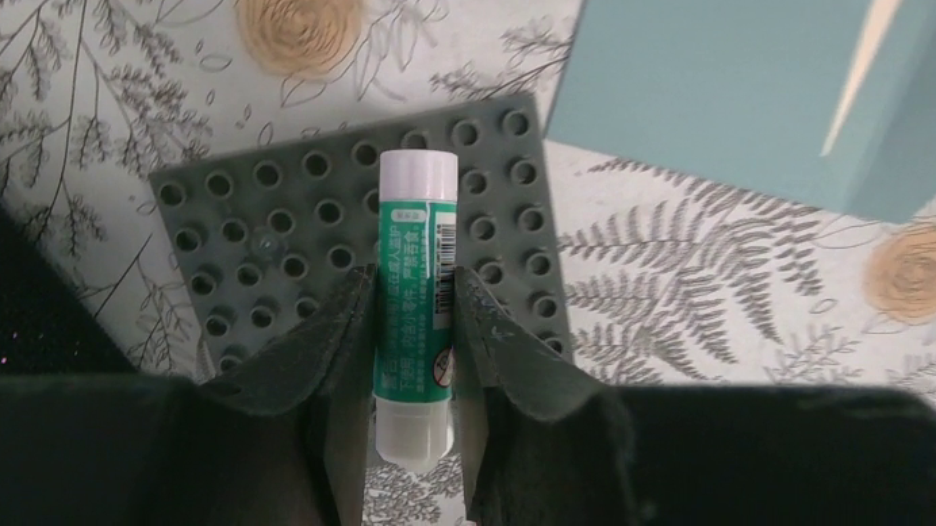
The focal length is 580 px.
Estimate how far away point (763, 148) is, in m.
0.196
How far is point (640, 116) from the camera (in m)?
0.192
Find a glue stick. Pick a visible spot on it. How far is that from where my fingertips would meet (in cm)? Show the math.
Where the fingertips would meet: at (414, 281), depth ≈ 14.9 cm
Glue stick: at (418, 171), depth ≈ 13.7 cm
Forward = object depth − fingertip depth = 13.7 − 14.9 = -1.2 cm
Right of the fingertips ≈ 0.1 cm
Down from the fingertips ≈ -2.7 cm
Total distance = √(forward² + right² + down²) = √((-1.2)² + 0.1² + (-2.7)²) = 3.0 cm
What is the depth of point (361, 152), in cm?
18.7
